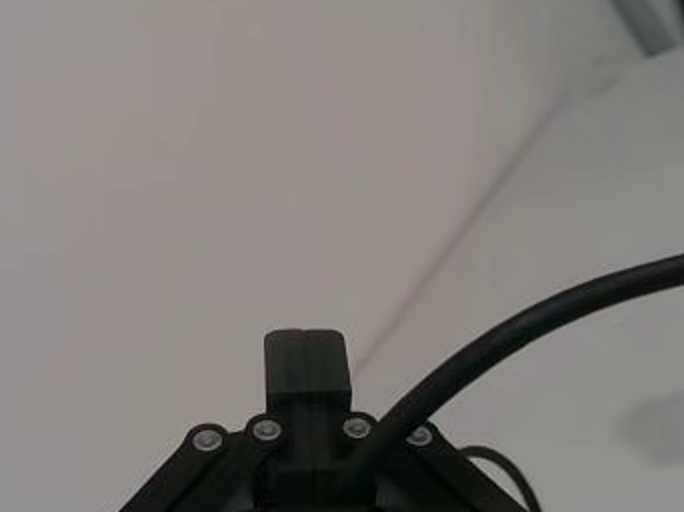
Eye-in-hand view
Q1. How much distance separates the camera from the spot at (x=383, y=53)?
[a] 67.5 cm
[b] 135.8 cm
A1. a

Q2. How much distance separates the camera from the spot at (x=161, y=281)?
[a] 289.3 cm
[b] 92.3 cm
[c] 52.1 cm
[d] 163.4 cm
A2. c

Q3. Depth of the spot at (x=643, y=57) from the viewer?
[a] 190.7 cm
[b] 388.1 cm
[c] 93.7 cm
A3. c

